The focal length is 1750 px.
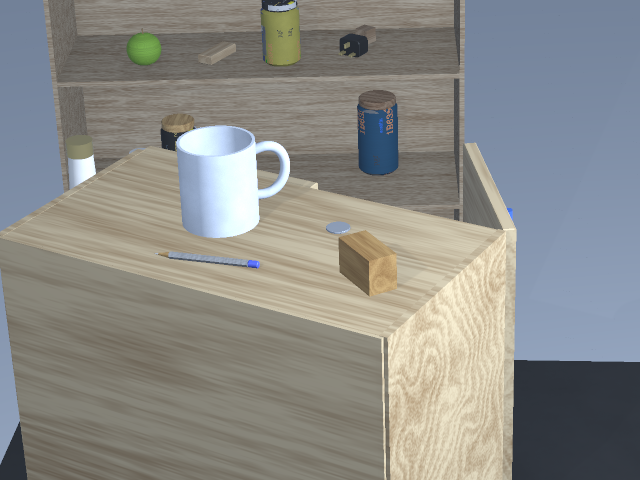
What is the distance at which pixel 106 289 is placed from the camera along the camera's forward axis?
167.4 cm

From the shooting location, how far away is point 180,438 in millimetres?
1703

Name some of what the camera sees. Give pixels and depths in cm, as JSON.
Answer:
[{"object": "coin", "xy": [338, 227], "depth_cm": 171.4}, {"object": "pencil", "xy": [210, 259], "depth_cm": 165.5}]

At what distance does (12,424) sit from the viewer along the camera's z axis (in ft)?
12.027

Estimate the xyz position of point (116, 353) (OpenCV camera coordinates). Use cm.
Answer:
(-19.8, 11.0, 170.2)

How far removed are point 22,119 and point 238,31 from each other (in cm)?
188.9

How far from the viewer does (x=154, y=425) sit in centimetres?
171.5

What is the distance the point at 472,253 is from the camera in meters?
1.658

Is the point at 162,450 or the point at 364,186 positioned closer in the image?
the point at 162,450

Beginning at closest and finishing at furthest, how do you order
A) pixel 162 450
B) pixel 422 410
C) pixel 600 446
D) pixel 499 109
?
1. pixel 422 410
2. pixel 162 450
3. pixel 600 446
4. pixel 499 109

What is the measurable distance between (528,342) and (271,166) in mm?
788

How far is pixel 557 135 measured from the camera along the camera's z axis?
4.932m

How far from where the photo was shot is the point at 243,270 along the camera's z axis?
1.643m

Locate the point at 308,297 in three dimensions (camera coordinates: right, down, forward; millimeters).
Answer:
(-10, 52, 1591)

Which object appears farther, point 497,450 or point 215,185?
point 497,450

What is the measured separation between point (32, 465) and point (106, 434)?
12.7 cm

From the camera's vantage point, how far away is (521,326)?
396.5cm

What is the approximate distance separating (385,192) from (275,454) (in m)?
1.752
